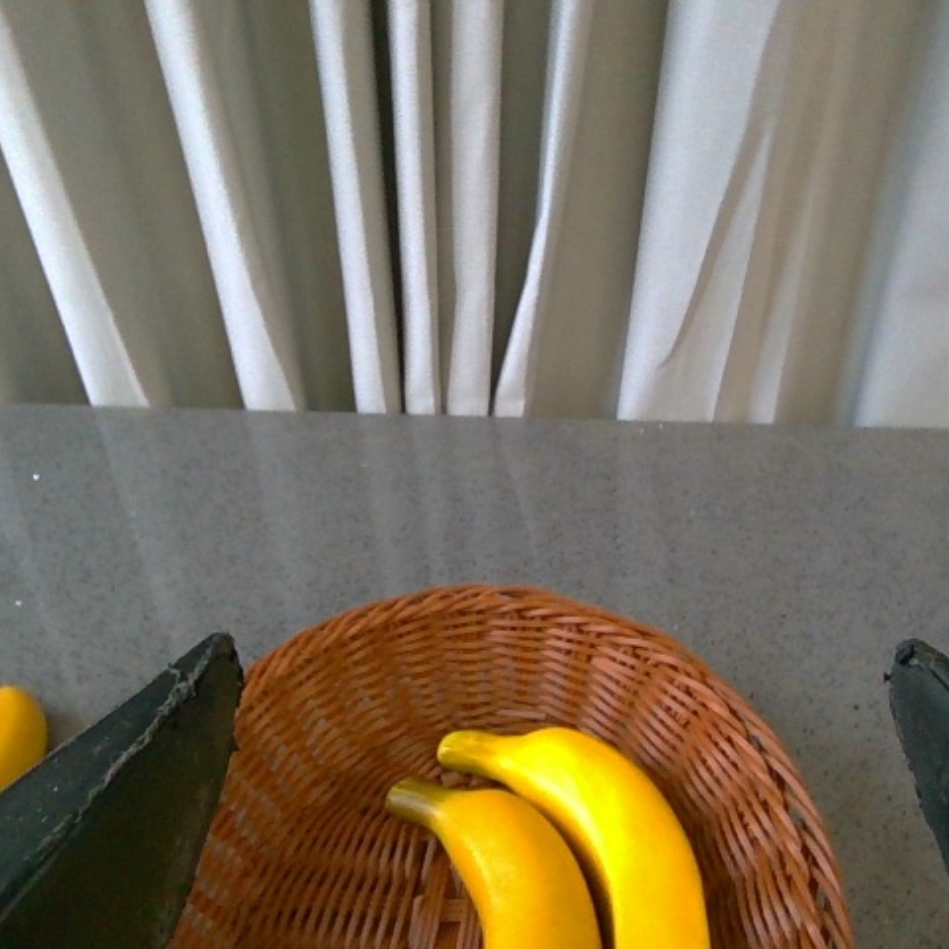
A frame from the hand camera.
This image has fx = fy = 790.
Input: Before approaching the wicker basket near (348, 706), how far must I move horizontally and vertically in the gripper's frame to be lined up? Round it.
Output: Left by 3 inches, down by 7 inches
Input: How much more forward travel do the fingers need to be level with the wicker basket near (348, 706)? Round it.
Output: Roughly 7 inches
